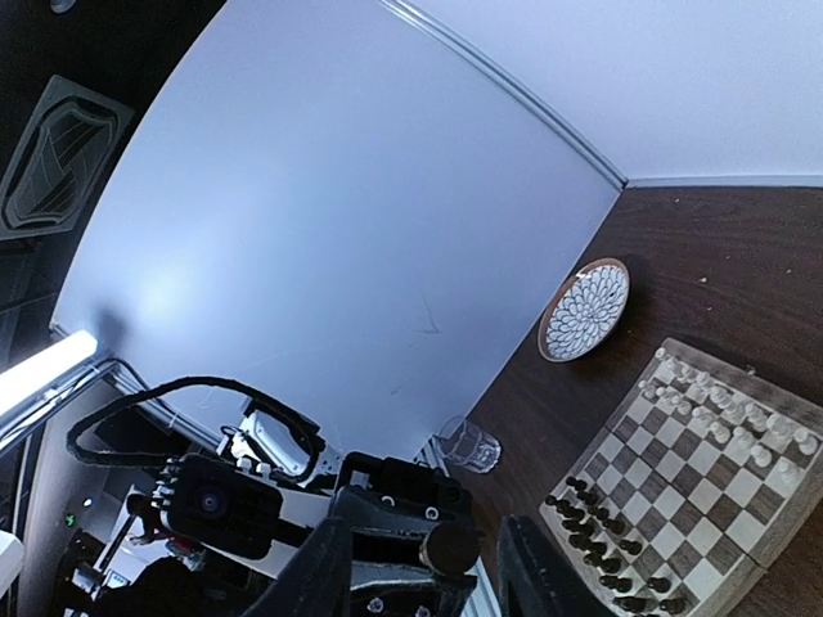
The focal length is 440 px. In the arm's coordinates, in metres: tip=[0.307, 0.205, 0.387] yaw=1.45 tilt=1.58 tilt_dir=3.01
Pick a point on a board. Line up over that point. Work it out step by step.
Board: at (713, 517)
Going straight down, the gripper lands: below the image
Error right in the image ≈ -0.001 m
Error up in the image ≈ 0.147 m
Image right, in the arm's axes = (cos(yaw), sin(yaw)) = (cos(1.45), sin(1.45)) = (0.121, 0.993)
Image up, in the arm's axes = (-sin(yaw), cos(yaw)) = (-0.993, 0.121)
Move = error right × image right + error up × image up = -0.001 × (0.121, 0.993) + 0.147 × (-0.993, 0.121) = (-0.146, 0.017) m
Goal = tip + move = (0.307, 0.205) + (-0.146, 0.017) = (0.161, 0.222) m
Distance to move = √((-0.146)² + 0.017²) = 0.147 m
Lined up before moving (within 0.02 m)? 0.147 ≥ 0.02, so no
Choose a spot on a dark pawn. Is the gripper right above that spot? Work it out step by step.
Dark pawn: at (633, 546)
Going straight down, the gripper lands: below the image
Error right in the image ≈ -0.087 m
Error up in the image ≈ 0.177 m
Image right, in the arm's axes = (cos(yaw), sin(yaw)) = (cos(1.45), sin(1.45)) = (0.121, 0.993)
Image up, in the arm's axes = (-sin(yaw), cos(yaw)) = (-0.993, 0.121)
Move = error right × image right + error up × image up = -0.087 × (0.121, 0.993) + 0.177 × (-0.993, 0.121) = (-0.186, -0.065) m
Goal = tip + move = (0.307, 0.205) + (-0.186, -0.065) = (0.121, 0.140) m
Distance to move = √((-0.186)² + (-0.065)²) = 0.197 m
Lined up (within 0.02 m)? 0.197 ≥ 0.02, so no
